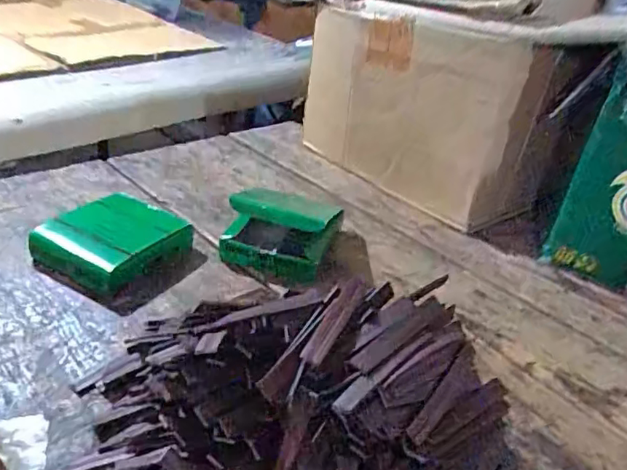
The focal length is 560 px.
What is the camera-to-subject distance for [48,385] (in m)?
0.434

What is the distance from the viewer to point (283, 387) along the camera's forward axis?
343 millimetres

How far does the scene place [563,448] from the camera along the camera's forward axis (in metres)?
0.445

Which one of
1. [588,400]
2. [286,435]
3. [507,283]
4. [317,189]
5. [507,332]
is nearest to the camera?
[286,435]

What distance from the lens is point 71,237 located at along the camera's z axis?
583 millimetres

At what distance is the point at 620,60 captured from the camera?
1.901ft

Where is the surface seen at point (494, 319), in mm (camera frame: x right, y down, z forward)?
(184, 87, 581)

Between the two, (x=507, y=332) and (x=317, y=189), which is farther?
(x=317, y=189)

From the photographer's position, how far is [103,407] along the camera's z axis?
0.416 meters

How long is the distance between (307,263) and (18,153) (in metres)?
0.531

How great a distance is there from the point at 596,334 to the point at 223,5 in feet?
7.456

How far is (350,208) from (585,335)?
1.015ft

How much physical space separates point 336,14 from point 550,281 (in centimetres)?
44.7

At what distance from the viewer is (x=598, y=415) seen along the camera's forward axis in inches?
18.88

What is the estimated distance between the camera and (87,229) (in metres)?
0.583

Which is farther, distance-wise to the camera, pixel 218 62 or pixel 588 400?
pixel 218 62

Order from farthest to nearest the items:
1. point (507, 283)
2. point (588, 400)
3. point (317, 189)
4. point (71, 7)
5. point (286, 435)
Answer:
point (71, 7)
point (317, 189)
point (507, 283)
point (588, 400)
point (286, 435)

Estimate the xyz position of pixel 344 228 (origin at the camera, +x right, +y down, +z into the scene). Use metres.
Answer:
(0.039, -0.009, 0.698)

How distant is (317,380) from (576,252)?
451 millimetres

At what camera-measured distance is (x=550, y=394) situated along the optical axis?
49.4 cm

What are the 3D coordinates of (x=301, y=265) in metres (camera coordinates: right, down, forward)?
(-0.013, 0.033, 0.601)

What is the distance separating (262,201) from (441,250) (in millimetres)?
233

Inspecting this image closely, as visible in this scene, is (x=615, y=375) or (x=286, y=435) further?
(x=615, y=375)
